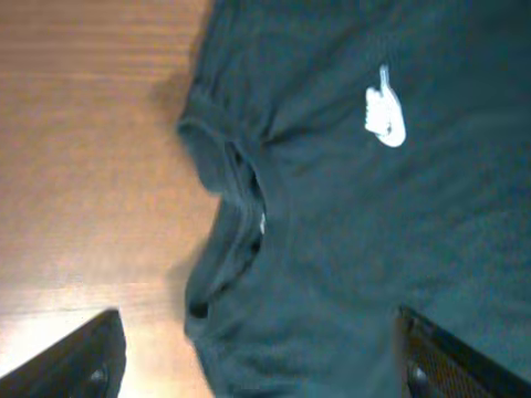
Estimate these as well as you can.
From the fingertips, how would one move along the gripper's axes to arrive at the white swoosh logo?
85 millimeters to the right, 21 millimeters up and 179 millimeters forward.
what sideways move puts the gripper in line with the collar?
20 millimeters to the left.
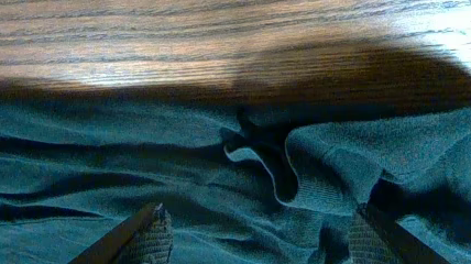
what sideways move puts the gripper in line with the T-shirt near (x=75, y=158)?
90 millimeters to the left.
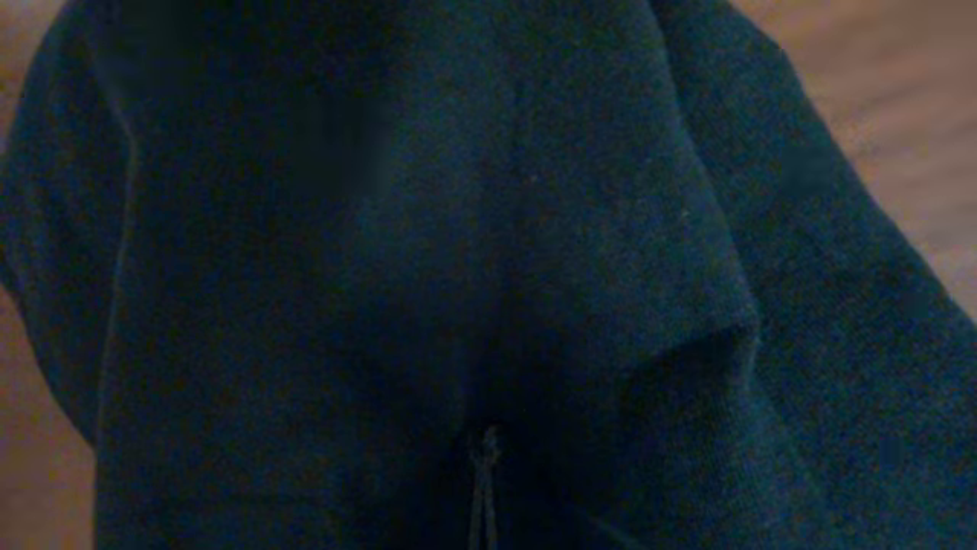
what sideways move puts the gripper in line with the black T-shirt near (x=458, y=229)?
6 millimeters to the left.
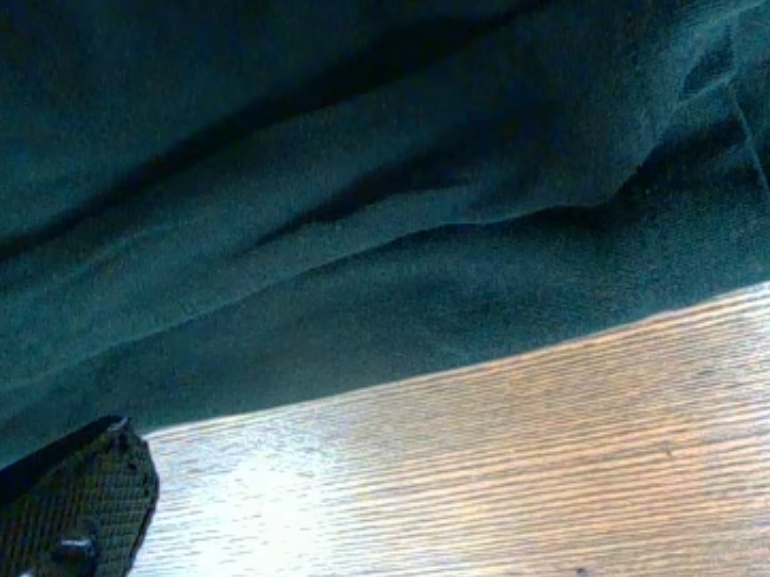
what sideways move puts the gripper in line with the folded hem near (x=643, y=186)?
34 millimeters to the right.
